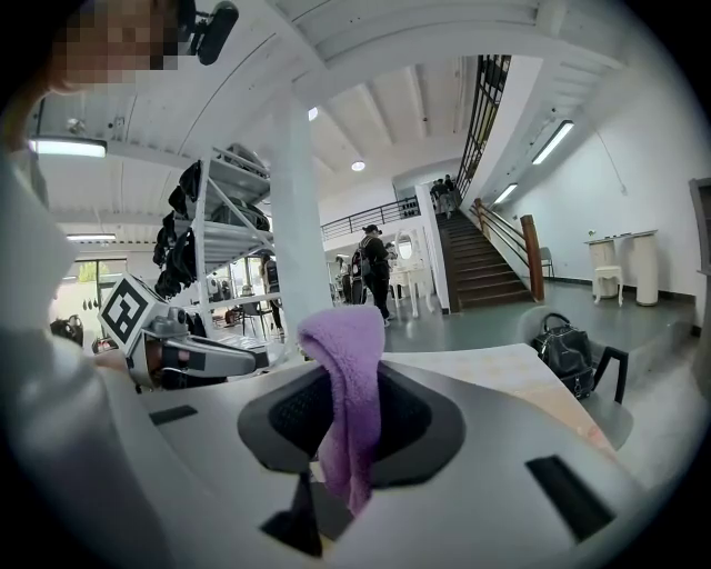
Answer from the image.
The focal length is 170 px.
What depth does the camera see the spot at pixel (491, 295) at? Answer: 224.9 centimetres
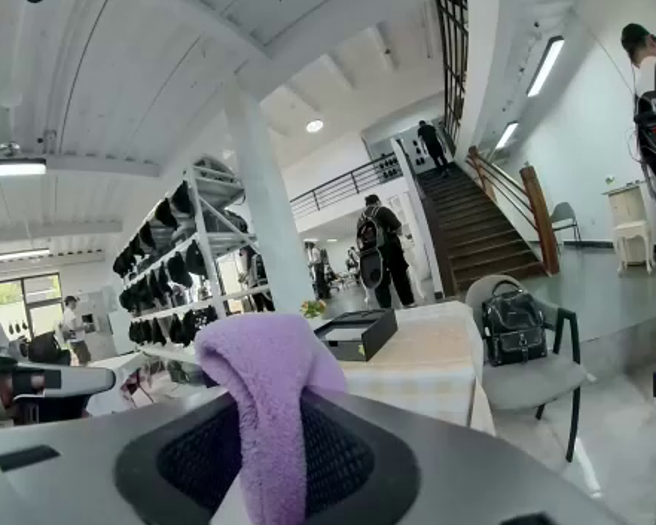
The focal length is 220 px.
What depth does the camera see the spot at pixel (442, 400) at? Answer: 41.6 centimetres
